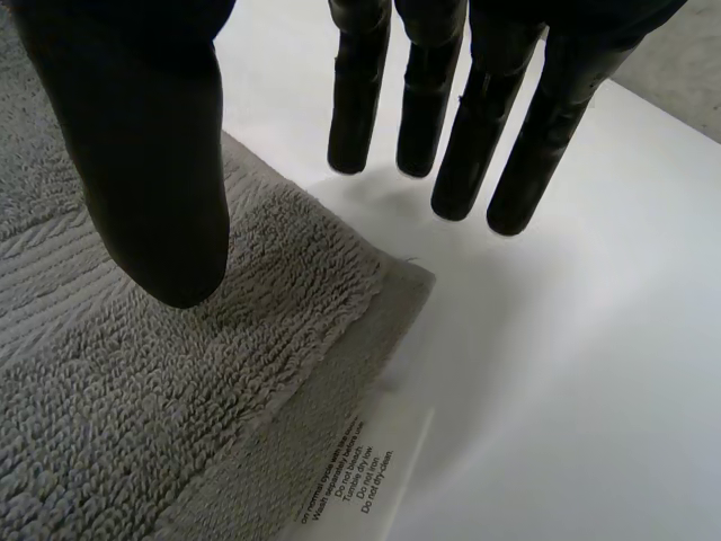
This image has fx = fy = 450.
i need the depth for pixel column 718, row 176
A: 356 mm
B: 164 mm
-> A
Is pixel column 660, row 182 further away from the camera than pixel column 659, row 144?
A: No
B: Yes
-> A
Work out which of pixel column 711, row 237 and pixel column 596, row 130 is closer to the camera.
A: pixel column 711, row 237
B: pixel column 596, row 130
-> A
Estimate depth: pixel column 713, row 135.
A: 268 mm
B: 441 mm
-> B
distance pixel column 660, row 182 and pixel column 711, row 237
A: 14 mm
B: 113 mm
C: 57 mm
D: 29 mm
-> C
